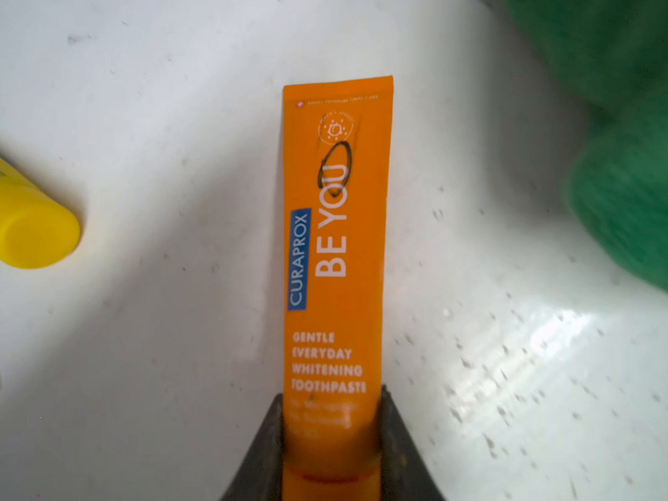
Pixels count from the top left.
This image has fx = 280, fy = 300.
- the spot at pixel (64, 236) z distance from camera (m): 0.12
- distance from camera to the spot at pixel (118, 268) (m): 0.12
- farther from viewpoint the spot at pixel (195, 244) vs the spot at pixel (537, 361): spot at pixel (195, 244)
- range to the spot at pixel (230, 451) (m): 0.11
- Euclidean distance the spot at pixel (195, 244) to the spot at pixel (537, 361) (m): 0.13
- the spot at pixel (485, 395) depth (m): 0.10
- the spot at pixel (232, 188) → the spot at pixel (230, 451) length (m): 0.10
